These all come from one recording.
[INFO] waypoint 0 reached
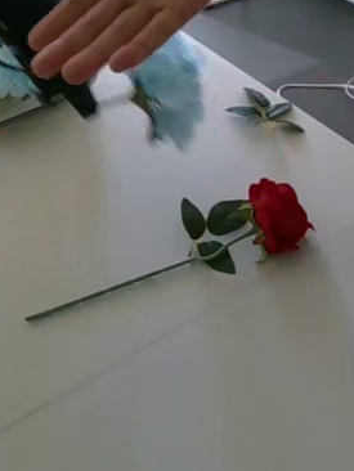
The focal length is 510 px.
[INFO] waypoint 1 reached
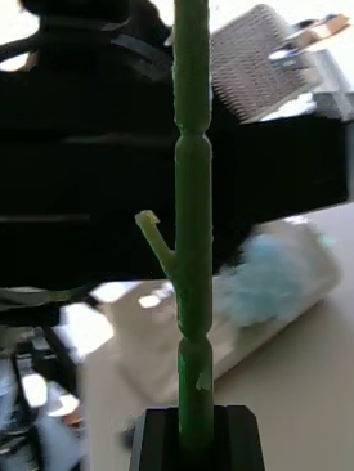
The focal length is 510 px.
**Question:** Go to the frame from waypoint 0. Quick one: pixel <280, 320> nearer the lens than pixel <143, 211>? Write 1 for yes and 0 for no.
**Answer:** 1

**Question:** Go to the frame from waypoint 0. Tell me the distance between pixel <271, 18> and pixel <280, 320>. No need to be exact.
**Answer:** Looks like 243 centimetres.

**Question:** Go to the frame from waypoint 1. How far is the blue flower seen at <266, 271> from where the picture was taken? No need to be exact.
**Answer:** Maybe 75 centimetres.

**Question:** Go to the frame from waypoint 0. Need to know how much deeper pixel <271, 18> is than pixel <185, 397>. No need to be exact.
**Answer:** Estimated 209 centimetres.

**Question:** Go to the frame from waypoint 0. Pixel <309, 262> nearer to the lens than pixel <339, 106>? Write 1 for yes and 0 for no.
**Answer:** 1

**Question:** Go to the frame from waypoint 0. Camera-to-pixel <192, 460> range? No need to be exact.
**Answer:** 47 centimetres.

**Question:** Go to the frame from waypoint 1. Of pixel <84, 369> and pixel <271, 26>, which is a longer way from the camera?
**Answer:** Pixel <271, 26> lies farther out.

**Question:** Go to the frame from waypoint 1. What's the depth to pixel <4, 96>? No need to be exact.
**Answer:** 14 centimetres or so.

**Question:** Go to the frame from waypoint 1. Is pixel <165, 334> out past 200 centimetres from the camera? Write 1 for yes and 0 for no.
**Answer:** 0

